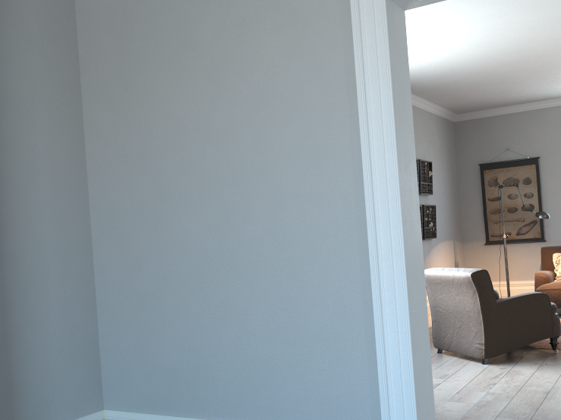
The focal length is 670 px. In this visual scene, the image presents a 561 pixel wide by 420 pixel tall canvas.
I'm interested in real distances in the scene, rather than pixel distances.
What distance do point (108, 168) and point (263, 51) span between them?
1.03 metres

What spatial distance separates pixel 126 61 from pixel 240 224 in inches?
40.8

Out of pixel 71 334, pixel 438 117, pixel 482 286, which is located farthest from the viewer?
pixel 438 117

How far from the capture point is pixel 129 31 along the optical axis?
10.8 ft

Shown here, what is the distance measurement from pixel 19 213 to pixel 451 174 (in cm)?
733

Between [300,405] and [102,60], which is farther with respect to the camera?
[102,60]

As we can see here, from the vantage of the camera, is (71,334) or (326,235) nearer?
(326,235)

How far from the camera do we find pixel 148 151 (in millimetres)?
3241

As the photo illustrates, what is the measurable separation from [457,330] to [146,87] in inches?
151

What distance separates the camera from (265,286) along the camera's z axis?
2.92 meters

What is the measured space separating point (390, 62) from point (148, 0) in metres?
1.29

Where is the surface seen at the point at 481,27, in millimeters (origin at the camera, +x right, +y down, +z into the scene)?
(1607, -1459, 5539)

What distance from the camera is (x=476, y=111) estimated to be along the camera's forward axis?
31.3 ft

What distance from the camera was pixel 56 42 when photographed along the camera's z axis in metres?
3.35

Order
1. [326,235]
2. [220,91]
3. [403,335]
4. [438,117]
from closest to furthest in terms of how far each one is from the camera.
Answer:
[403,335], [326,235], [220,91], [438,117]

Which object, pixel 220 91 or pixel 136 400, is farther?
pixel 136 400

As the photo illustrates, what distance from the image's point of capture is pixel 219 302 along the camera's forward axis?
9.96 feet

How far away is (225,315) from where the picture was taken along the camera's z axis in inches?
119

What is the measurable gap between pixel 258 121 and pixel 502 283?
7.35m

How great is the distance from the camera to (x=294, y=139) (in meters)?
2.85

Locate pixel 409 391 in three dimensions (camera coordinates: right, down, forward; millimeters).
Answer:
(494, 698, 2585)

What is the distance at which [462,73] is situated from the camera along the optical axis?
7.11 metres

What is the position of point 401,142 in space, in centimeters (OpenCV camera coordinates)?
(47, -27, 268)
